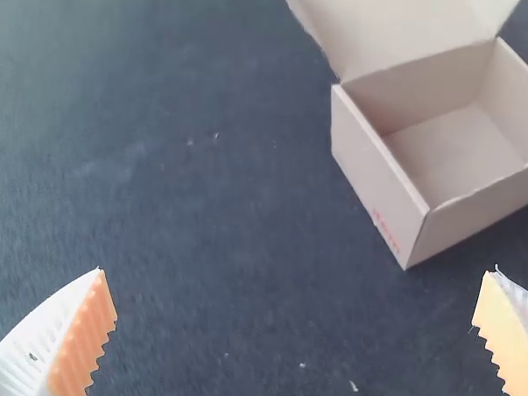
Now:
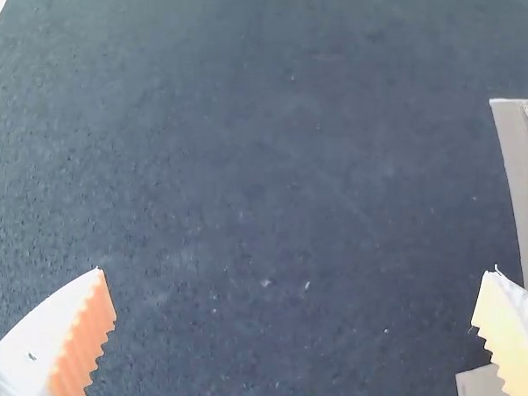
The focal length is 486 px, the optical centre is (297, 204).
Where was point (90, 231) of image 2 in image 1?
[75, 158]
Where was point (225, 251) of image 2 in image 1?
[162, 136]
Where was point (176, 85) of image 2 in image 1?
[110, 67]
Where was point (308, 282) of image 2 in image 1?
[217, 134]
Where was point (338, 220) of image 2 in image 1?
[227, 98]
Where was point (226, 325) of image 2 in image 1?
[172, 173]
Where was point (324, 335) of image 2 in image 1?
[235, 158]
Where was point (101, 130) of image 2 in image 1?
[69, 106]
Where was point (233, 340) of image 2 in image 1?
[178, 179]
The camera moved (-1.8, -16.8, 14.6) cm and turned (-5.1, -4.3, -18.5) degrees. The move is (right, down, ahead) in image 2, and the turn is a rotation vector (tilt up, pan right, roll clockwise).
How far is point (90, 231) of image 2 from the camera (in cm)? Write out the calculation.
Match in image 1: (75, 158)
Lens distortion: too large to triangulate
Depth ≈ 30.1 cm
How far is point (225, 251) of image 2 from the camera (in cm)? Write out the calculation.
Match in image 1: (162, 136)
Lens distortion: too large to triangulate
Depth ≈ 30.2 cm
